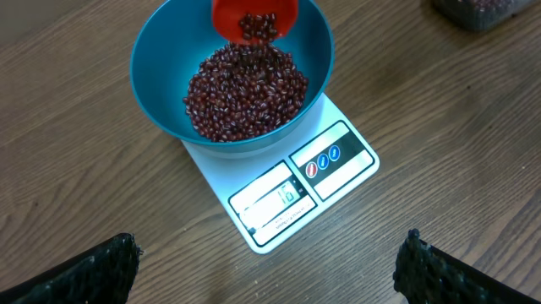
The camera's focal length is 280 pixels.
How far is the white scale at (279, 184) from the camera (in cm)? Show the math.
Actual size ≈ 15.0 cm
Opposite edges: (220, 200), (346, 118)
Apparent size = √((346 - 220)² + (200 - 118)²) = 150 px
Distance = focal length × actual size / apparent size = 280 × 15.0 / 150 = 28.0 cm
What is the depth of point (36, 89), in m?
0.35
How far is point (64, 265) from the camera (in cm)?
6.9
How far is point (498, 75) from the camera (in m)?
0.31
